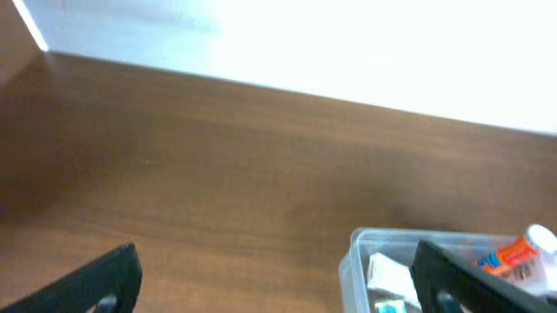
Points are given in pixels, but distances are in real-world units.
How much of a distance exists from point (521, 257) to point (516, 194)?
276 millimetres

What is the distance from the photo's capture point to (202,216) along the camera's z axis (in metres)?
0.46

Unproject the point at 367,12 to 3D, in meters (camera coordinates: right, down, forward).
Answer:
(0.172, -0.283, 0.549)

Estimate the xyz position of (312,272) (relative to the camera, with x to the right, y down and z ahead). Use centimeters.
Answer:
(4.9, 17.5, 42.9)

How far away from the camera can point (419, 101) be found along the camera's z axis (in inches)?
27.22

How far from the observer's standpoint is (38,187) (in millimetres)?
450

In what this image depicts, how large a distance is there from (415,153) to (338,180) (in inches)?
8.19

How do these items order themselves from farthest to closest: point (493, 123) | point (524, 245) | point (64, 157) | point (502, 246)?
point (493, 123)
point (64, 157)
point (502, 246)
point (524, 245)

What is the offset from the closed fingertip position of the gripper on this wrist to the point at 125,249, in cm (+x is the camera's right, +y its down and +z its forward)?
(-4.7, -0.5, -0.8)

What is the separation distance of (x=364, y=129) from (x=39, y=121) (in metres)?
0.66

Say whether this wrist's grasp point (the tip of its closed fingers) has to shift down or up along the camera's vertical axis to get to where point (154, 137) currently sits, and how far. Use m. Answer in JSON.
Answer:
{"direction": "up", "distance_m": 0.072}

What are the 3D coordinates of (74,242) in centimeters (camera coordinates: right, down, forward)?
(-29.8, 12.3, 40.6)

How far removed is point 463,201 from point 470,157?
138mm

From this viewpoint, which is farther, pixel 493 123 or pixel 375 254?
pixel 493 123

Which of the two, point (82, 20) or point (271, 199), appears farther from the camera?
point (82, 20)

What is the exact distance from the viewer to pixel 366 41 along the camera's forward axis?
0.59 meters

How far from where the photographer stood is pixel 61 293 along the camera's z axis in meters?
0.06

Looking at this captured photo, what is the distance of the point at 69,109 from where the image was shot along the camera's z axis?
0.56 m

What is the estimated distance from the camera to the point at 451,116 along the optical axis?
720mm

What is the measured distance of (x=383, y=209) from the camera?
520 mm

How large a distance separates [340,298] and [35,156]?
0.56 metres

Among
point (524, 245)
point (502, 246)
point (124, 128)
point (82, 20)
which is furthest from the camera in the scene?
point (82, 20)

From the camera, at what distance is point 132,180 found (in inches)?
19.01

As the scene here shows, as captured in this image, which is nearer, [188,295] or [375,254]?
[188,295]

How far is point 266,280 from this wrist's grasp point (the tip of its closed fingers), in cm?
35.0

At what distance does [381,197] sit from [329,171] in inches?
4.31

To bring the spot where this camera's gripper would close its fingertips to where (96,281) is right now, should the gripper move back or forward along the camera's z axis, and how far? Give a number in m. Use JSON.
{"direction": "back", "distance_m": 0.023}
